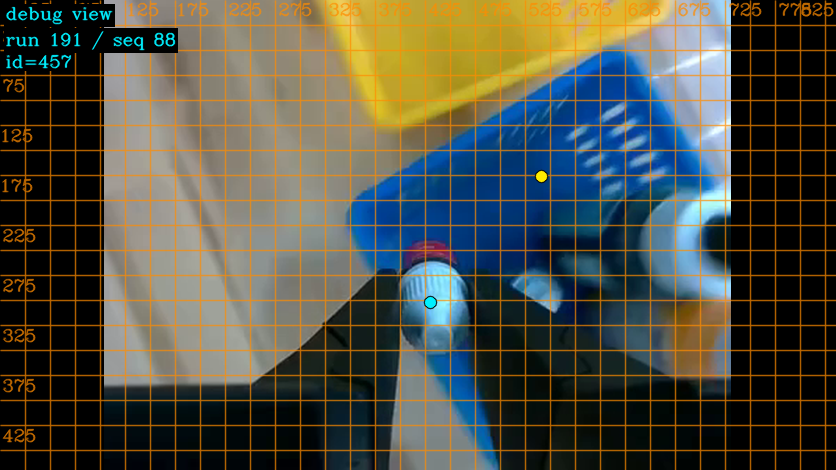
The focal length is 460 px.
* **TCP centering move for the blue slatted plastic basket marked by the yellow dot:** Right by 5.4 cm / up by 0.0 cm
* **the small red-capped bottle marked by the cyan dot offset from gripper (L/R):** Left by 0.4 cm
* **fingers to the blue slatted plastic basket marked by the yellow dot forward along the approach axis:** 10.4 cm
